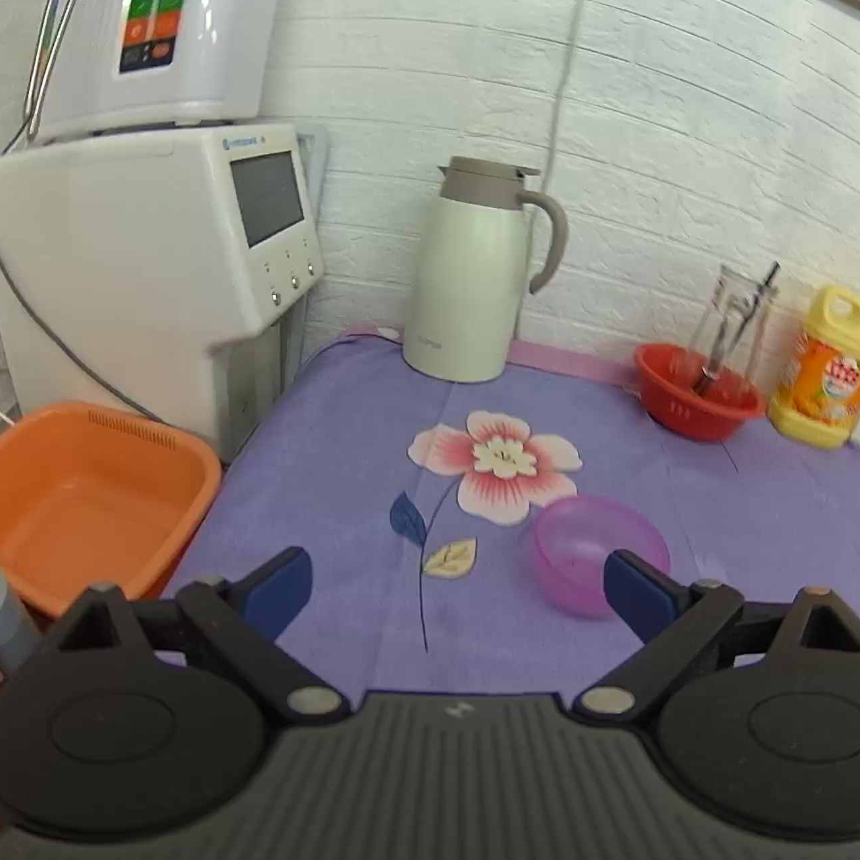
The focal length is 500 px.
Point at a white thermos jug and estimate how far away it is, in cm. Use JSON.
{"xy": [476, 269], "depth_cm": 52.5}
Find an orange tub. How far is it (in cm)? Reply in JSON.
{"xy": [72, 498], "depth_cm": 52.1}
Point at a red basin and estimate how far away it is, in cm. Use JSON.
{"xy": [696, 402], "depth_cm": 52.3}
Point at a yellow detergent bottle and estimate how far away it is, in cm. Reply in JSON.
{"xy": [828, 377], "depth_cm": 57.5}
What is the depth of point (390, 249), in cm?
64.9
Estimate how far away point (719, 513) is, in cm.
45.7
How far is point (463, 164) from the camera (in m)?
0.489
